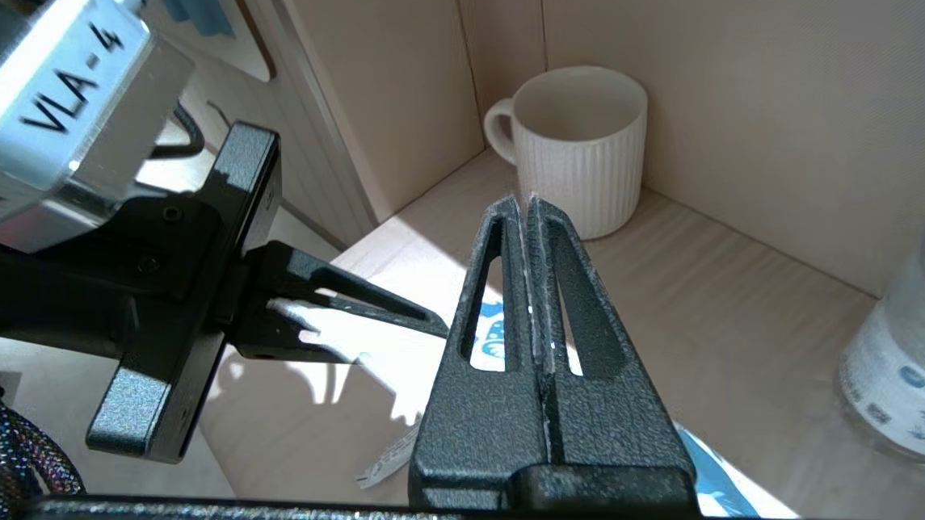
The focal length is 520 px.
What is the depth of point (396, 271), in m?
0.40
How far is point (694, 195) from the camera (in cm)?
38.9
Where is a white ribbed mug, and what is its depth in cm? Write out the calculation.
Location: (575, 109)
Edges: (541, 74), (629, 218)
Apparent size = √((629 − 541)² + (218 − 74)²) = 169 px
Real size ≈ 12.5 cm
Depth = focal length × real size ÷ apparent size = 520 × 12.5 ÷ 169 = 38.5 cm
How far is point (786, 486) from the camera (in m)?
0.26
